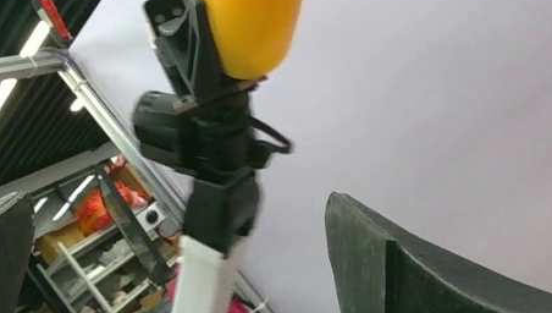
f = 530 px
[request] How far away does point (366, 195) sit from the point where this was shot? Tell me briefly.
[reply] I'd estimate 0.82 m.
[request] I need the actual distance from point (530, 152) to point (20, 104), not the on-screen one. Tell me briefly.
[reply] Approximately 3.62 m.
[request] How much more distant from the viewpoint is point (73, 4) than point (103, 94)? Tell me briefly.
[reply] I'd say 2.03 m.
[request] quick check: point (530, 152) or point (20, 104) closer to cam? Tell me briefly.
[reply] Point (530, 152) sits closer.
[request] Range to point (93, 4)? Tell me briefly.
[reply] Its depth is about 3.15 m.
